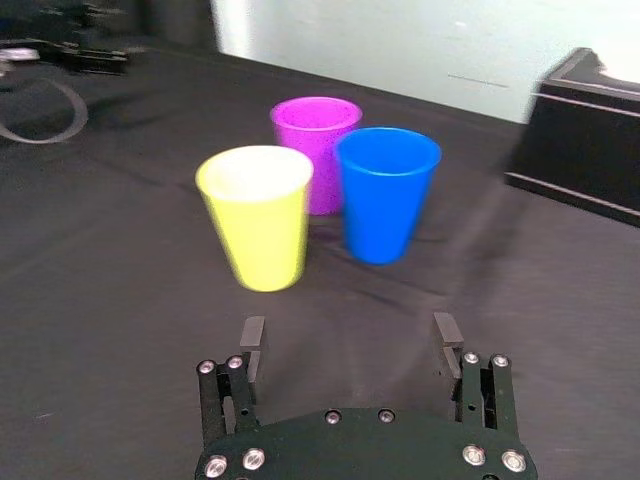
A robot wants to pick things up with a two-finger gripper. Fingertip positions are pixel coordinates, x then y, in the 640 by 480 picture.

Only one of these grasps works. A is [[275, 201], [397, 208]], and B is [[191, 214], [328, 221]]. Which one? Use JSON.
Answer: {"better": "B", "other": "slips"}

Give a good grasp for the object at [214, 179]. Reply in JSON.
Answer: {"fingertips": [[191, 220], [329, 202]]}

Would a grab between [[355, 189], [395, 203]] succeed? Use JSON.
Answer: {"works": false, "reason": "too_narrow"}

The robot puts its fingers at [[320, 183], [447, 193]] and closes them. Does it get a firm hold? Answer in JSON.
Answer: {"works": true}

